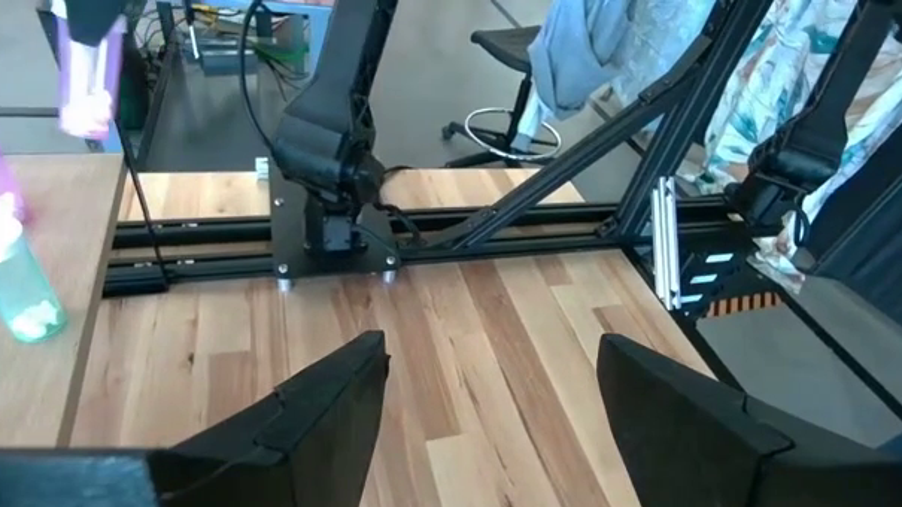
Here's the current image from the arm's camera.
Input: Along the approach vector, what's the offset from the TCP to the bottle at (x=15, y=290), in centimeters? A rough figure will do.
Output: 11 centimeters more.
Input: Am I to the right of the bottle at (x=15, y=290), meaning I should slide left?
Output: Yes
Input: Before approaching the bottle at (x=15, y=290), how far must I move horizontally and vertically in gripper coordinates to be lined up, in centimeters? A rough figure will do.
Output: Go 21 centimeters to the left and 3 centimeters down.
